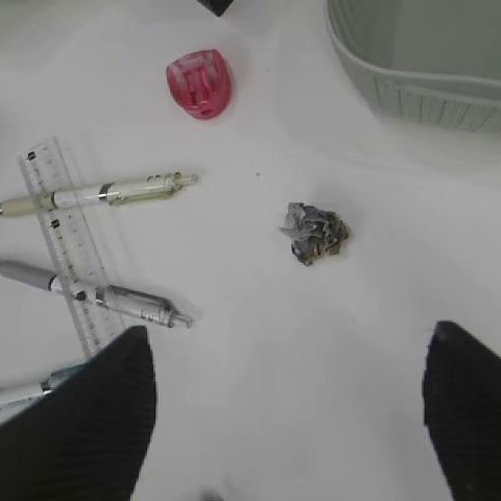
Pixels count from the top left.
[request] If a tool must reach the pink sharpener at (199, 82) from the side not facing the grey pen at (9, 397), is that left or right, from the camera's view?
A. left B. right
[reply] B
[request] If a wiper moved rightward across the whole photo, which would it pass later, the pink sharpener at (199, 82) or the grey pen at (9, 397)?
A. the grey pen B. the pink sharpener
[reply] B
